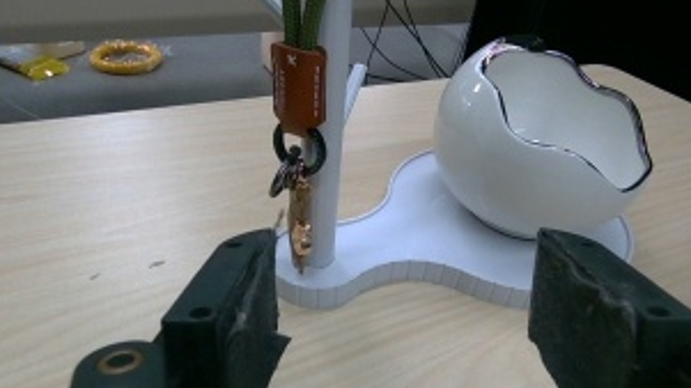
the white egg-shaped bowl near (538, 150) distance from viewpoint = 25.5 cm.
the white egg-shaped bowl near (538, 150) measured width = 12.5 cm.
